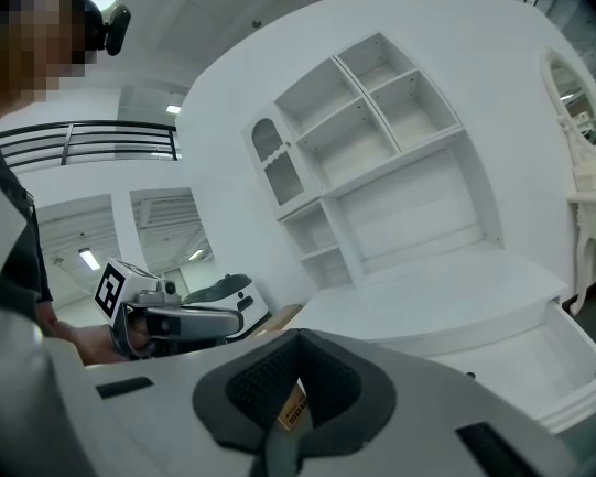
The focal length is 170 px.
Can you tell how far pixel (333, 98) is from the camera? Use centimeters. 83.3
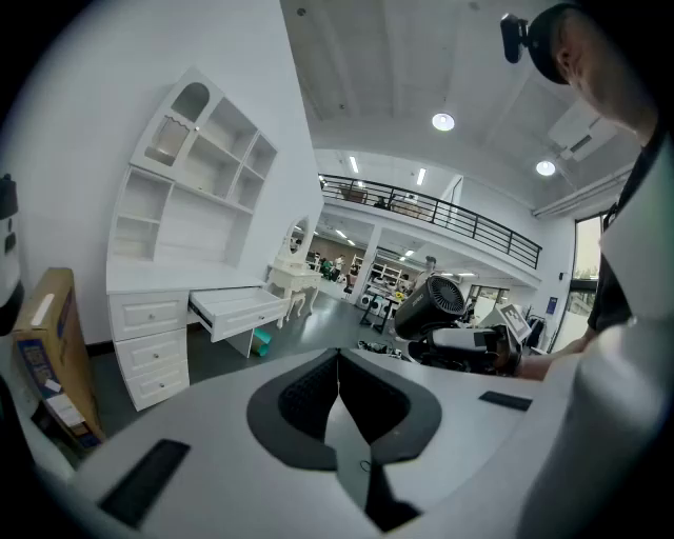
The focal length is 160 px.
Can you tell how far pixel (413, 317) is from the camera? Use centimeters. 22.2
